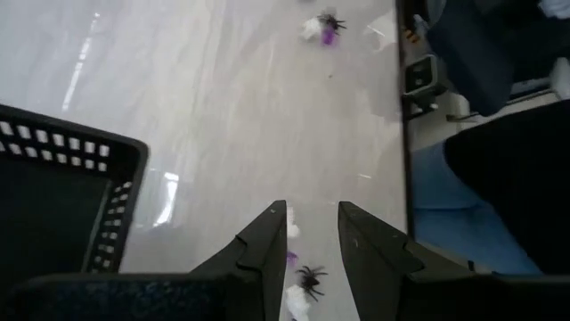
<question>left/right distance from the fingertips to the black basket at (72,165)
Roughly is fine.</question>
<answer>14 cm to the left</answer>
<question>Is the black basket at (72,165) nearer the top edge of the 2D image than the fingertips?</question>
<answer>Yes</answer>
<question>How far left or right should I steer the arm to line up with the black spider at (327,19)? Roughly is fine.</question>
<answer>3 cm to the right</answer>
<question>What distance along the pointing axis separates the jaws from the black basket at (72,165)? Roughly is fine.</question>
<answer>Approx. 7 cm</answer>
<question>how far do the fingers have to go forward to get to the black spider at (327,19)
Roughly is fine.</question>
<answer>Approx. 27 cm</answer>
